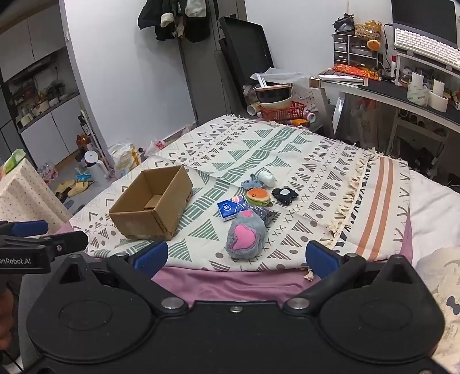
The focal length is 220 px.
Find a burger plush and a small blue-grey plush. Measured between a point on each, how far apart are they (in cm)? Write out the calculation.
Burger plush: pixel (258, 196), depth ~ 51.2 cm
Small blue-grey plush: pixel (251, 182), depth ~ 57.6 cm
Gap in the image plane ~ 3.8 cm
Depth gap = 57.6 - 51.2 = 6.4 cm
Total distance = sqrt(gap in the image plane**2 + depth gap**2) = sqrt(3.8**2 + 6.4**2) = 7.4 cm
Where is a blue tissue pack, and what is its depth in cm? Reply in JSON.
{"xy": [228, 209], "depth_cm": 51.8}
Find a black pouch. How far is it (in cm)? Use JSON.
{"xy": [285, 195], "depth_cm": 53.2}
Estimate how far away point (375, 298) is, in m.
0.050
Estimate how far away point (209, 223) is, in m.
0.522
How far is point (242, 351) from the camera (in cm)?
3.9
